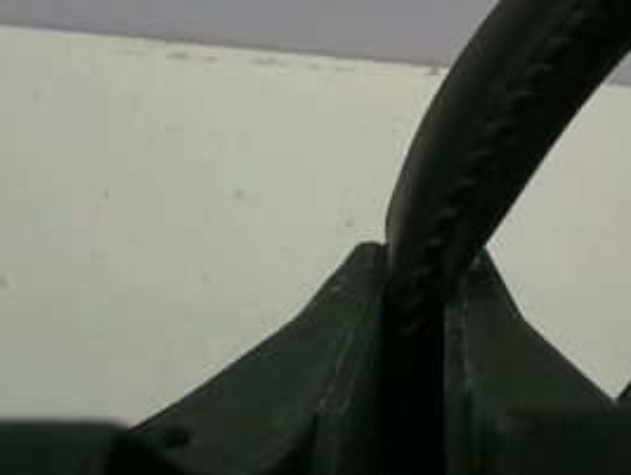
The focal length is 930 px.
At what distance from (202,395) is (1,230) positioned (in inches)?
24.66

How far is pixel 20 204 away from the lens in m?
0.696

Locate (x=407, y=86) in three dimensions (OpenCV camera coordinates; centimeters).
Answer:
(8.5, -13.9, 83.9)

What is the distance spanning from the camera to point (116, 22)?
0.791m

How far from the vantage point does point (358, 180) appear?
2.520 feet

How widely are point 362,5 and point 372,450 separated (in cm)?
71.8

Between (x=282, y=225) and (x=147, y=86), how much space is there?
16.8 centimetres

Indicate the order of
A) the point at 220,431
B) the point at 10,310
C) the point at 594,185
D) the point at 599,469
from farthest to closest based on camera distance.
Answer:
the point at 594,185, the point at 10,310, the point at 220,431, the point at 599,469

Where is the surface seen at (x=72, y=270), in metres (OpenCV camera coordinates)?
(-0.166, 0.022, 0.675)

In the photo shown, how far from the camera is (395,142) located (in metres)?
0.800

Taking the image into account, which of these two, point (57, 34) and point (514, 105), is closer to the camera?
point (514, 105)

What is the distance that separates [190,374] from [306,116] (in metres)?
0.253

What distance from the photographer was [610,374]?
71.2 cm

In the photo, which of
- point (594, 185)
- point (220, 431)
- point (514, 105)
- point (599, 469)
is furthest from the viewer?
point (594, 185)

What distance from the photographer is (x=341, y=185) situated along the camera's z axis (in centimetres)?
76.2

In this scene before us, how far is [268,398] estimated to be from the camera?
0.089m

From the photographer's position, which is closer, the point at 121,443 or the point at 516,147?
the point at 121,443

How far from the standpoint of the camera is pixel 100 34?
2.625 ft

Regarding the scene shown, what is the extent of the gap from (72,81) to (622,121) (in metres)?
0.506

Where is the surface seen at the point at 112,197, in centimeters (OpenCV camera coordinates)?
(-14.8, -3.1, 71.5)

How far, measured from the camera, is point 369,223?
747 millimetres

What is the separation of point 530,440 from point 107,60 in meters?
0.787

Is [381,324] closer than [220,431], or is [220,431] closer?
[220,431]
